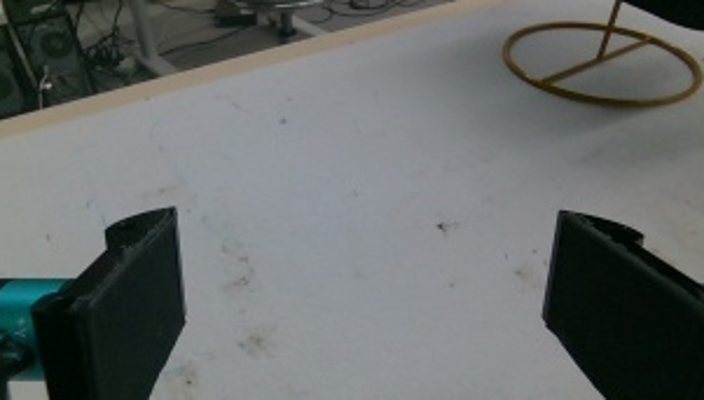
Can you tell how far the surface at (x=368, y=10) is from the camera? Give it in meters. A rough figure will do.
Around 2.46 m

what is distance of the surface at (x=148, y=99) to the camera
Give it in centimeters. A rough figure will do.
Around 42 cm

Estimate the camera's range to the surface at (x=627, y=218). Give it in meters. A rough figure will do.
Around 0.31 m

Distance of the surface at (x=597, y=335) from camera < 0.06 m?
No

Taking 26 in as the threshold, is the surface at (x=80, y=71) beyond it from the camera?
Yes

